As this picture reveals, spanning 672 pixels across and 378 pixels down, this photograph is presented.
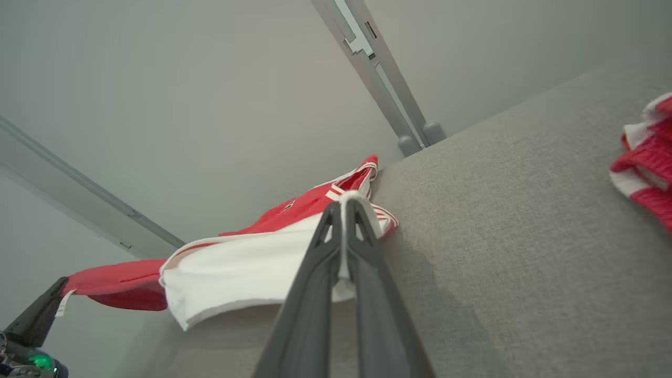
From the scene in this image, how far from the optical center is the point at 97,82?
650 mm

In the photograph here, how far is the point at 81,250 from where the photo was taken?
0.80 meters

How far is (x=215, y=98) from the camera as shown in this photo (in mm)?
648

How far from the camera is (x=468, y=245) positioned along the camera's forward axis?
202 mm

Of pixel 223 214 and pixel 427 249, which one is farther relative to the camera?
pixel 223 214

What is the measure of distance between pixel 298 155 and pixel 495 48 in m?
0.51

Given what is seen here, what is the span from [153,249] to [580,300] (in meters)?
1.20

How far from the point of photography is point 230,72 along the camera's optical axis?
60.3cm

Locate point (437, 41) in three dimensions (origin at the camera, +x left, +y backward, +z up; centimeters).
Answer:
(-20.1, -51.1, 29.4)

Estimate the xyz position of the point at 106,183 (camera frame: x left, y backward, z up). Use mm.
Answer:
(811, -892, 20)

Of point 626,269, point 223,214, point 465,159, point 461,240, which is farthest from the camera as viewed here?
point 223,214

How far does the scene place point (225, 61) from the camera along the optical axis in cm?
58.8

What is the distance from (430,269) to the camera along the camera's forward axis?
0.680 feet

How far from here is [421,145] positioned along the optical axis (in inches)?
26.04

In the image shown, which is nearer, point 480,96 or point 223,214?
point 480,96

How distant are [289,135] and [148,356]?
53.4 cm

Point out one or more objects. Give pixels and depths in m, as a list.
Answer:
- grey rail [378,73]: 0.571 m

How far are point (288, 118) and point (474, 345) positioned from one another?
612 mm
